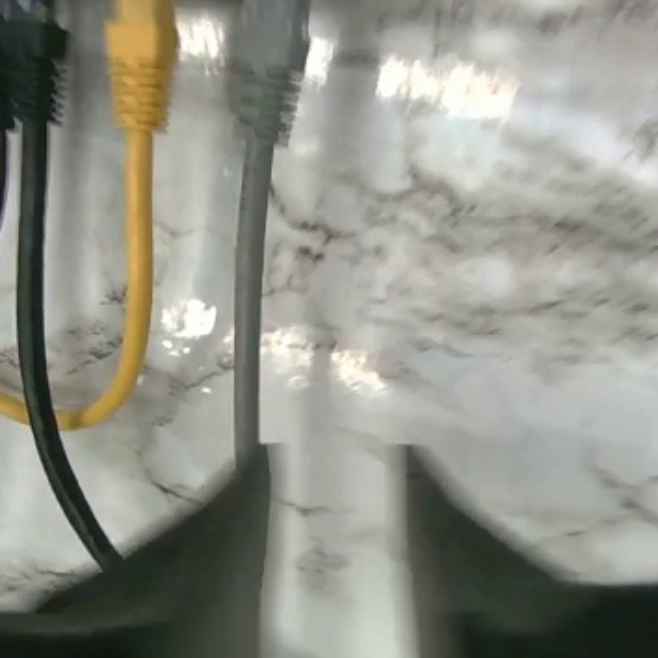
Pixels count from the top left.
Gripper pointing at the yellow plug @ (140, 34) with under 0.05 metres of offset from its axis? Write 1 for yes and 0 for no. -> 0
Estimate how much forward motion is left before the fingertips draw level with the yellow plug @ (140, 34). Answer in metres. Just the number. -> 0.081
